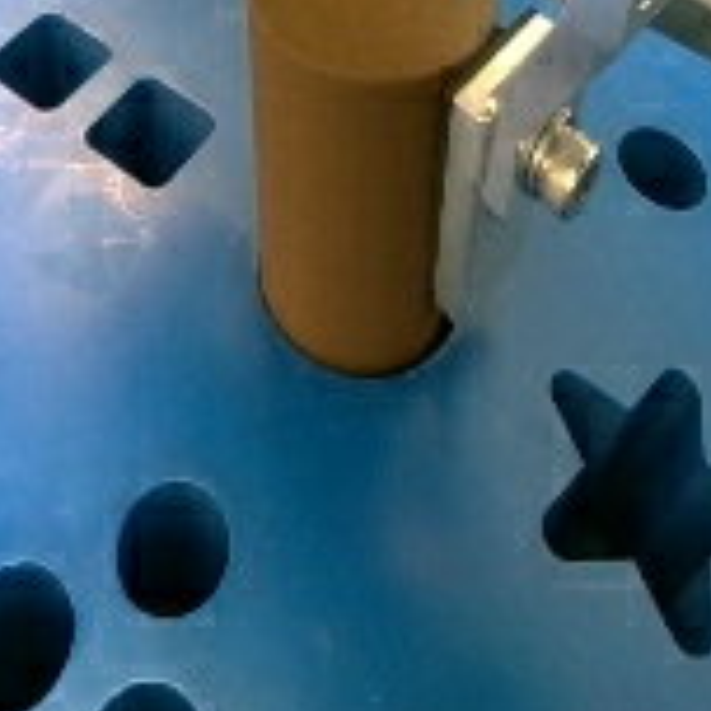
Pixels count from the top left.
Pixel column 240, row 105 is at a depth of 6.9 inches.
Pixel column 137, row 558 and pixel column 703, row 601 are 4.0 inches apart.
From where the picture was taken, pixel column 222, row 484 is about 5.0 inches away.
